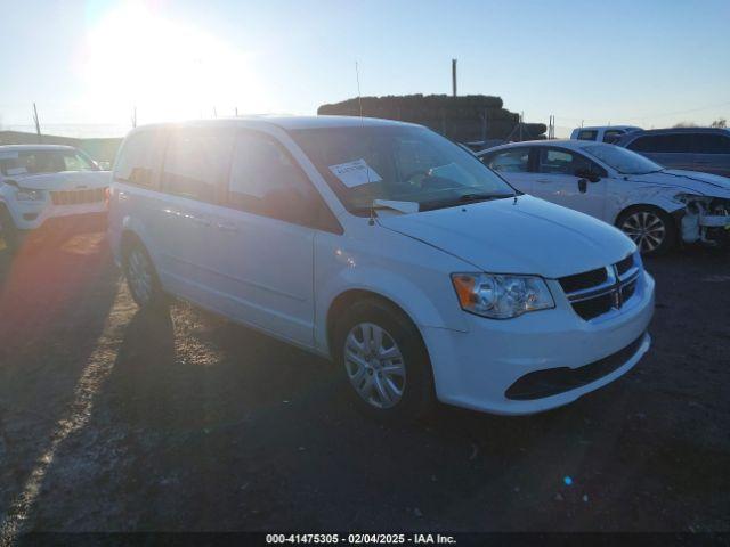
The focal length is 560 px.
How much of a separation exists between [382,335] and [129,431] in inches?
64.6

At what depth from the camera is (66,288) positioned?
21.8ft

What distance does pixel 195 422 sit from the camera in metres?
3.44

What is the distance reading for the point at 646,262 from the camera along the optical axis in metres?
7.04

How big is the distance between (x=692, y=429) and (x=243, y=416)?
8.49 feet

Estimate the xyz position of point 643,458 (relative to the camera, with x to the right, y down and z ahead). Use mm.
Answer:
(1419, 943, 2875)

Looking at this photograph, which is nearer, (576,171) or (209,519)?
(209,519)

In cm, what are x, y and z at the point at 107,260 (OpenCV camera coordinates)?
(-372, -19, 816)

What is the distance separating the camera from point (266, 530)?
2494 millimetres

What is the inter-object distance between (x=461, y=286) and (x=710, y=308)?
11.7 feet

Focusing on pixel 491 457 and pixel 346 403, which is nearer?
pixel 491 457

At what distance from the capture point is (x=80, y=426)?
11.4ft

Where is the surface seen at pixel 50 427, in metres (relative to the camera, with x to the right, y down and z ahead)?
(-1.94, 0.95, 3.49)

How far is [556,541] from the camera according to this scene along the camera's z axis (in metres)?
2.35

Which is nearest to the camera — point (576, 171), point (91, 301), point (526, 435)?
point (526, 435)

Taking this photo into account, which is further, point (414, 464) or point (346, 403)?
point (346, 403)

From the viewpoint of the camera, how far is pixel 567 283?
113 inches

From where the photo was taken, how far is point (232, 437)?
3.26 meters

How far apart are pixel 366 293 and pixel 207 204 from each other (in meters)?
1.77

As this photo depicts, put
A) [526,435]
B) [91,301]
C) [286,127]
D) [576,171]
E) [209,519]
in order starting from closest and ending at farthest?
1. [209,519]
2. [526,435]
3. [286,127]
4. [91,301]
5. [576,171]

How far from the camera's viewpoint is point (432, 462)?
2.94 meters

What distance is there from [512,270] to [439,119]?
27.5m

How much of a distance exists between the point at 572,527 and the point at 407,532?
2.31 feet
